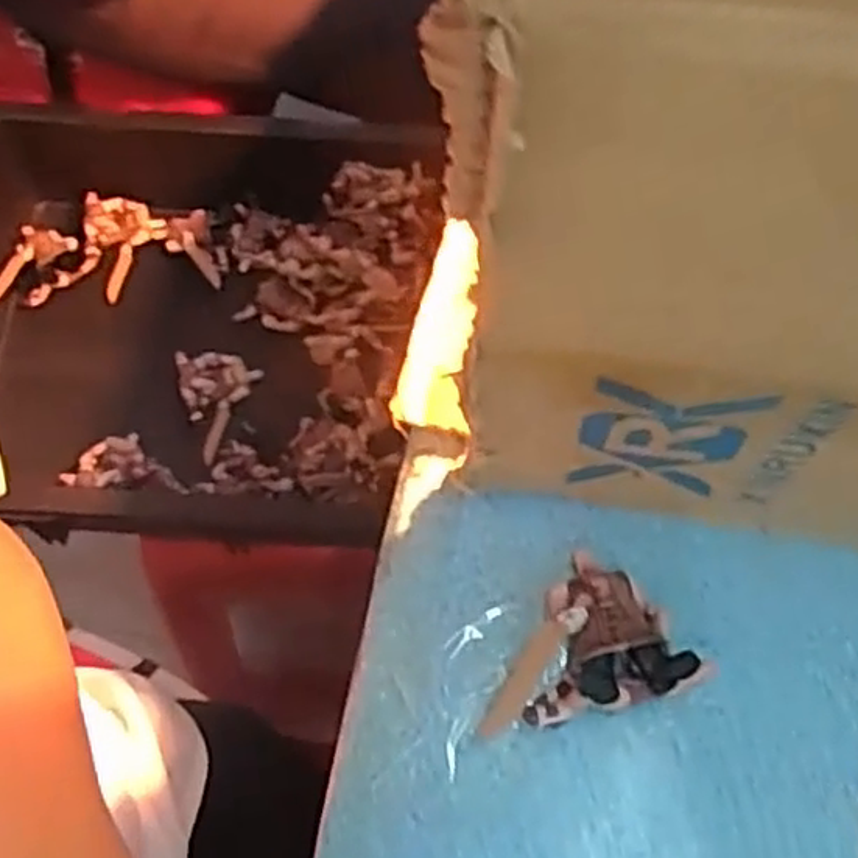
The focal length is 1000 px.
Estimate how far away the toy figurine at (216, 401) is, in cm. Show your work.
Opposite edges: (210, 351), (210, 466)
Actual size ≈ 8.2 cm
Size in the image = 466 - 351 = 115 px
Depth = focal length * actual size / size in the image = 1000 * 8.2 / 115 = 71.3 cm
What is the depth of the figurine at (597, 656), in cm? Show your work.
Opposite edges: (584, 552), (486, 738)
Actual size ≈ 7.2 cm
Size in the image = sqrt((584 - 486)^2 + (738 - 552)^2) = 210 px
Depth = focal length * actual size / size in the image = 1000 * 7.2 / 210 = 34.3 cm
